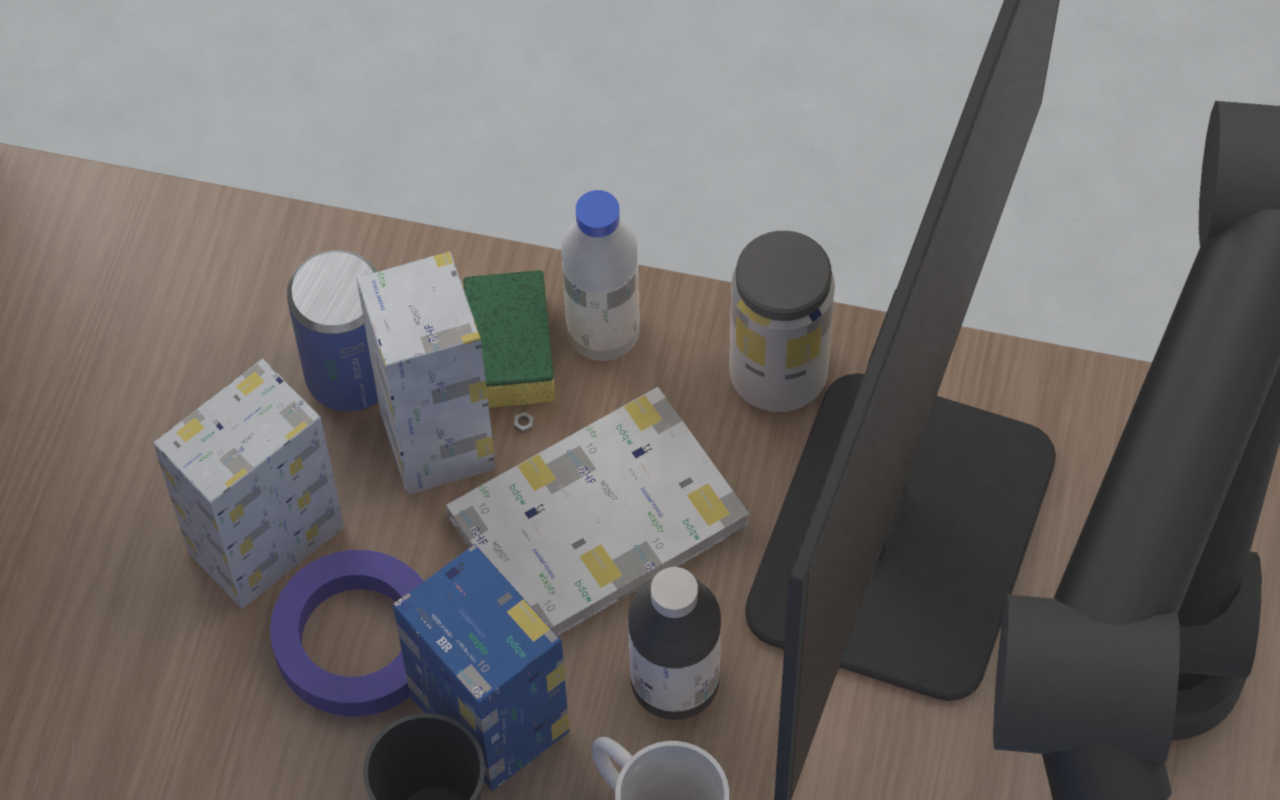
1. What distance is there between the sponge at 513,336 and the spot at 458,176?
That's roughly 1.00 metres.
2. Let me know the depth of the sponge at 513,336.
Roughly 2.26 metres from the viewpoint.
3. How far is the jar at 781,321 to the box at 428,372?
My estimate is 0.24 metres.
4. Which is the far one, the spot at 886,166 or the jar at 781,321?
The spot at 886,166 is more distant.
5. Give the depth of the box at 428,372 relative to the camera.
2.10 metres, roughly.
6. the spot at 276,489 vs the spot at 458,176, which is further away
The spot at 458,176 is further away.
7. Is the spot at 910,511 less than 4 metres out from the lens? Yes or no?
Yes.
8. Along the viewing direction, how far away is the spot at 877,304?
It's 3.16 metres away.
